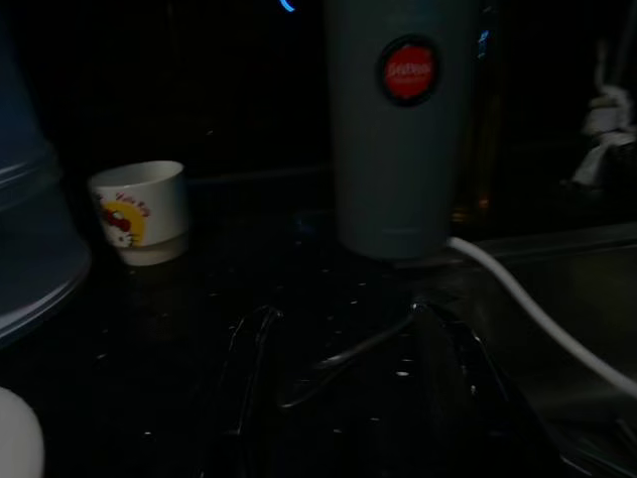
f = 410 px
| camera distance difference the spot at pixel <497, 54> vs the spot at pixel <369, 365> | 4.1 in |
| distance the spot at pixel <497, 54> to the spot at pixel <581, 163> | 6.7 in |
| closer to camera (the spot at pixel <486, 215> vs the spot at pixel <25, 452>) | the spot at pixel <25, 452> |
| true distance the spot at pixel <438, 240> to the spot at pixel <486, 215> | 4.1 in |
| distance from the spot at pixel <369, 365> to the spot at pixel <112, 190> | 9.9 in |
| the spot at pixel <581, 163> camera distance | 17.4 in |
